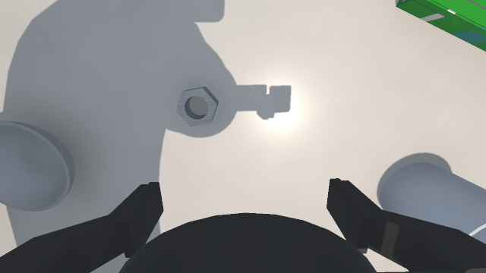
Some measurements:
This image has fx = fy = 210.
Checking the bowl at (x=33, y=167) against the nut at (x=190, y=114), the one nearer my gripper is the nut.
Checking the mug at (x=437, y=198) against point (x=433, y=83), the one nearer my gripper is the mug at (x=437, y=198).
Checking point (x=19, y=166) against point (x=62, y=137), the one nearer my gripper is point (x=62, y=137).
